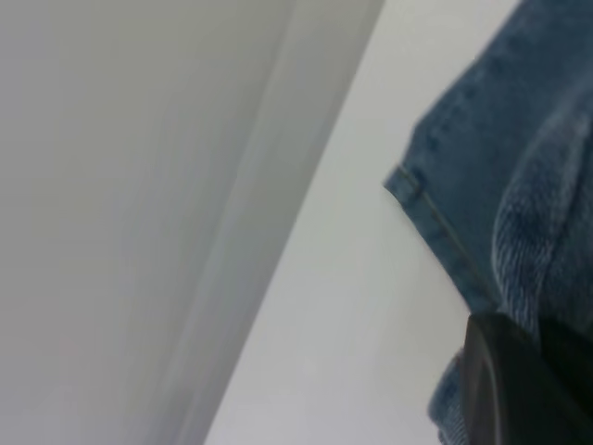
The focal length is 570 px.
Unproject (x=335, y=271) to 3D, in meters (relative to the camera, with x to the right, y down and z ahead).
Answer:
(0.024, 0.031, 0.410)

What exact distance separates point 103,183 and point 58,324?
12.4cm

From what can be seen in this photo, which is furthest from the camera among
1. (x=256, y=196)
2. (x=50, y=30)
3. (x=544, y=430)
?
(x=256, y=196)

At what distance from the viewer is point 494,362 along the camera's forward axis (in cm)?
11.3

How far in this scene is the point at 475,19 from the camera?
1.173ft

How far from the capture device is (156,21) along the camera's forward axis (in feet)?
1.245

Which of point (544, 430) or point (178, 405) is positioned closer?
point (544, 430)

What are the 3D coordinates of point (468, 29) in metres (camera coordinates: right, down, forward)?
(0.104, -0.126, 0.360)

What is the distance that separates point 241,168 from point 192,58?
100 millimetres

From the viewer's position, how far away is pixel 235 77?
439mm

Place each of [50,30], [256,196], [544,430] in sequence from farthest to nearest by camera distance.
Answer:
1. [256,196]
2. [50,30]
3. [544,430]

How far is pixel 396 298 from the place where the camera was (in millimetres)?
370

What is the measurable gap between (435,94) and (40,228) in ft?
0.933

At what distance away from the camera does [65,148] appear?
0.383 metres

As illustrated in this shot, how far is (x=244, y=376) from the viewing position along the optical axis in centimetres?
46.4

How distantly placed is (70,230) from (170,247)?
0.085 metres

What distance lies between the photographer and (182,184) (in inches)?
17.88

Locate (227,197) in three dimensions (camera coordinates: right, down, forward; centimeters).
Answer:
(-6.4, -2.6, 48.0)

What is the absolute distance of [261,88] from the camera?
0.458 m

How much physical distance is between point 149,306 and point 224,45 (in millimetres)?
226

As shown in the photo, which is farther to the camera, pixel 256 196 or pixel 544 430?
pixel 256 196

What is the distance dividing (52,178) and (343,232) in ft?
0.667

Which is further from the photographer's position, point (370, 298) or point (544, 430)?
point (370, 298)
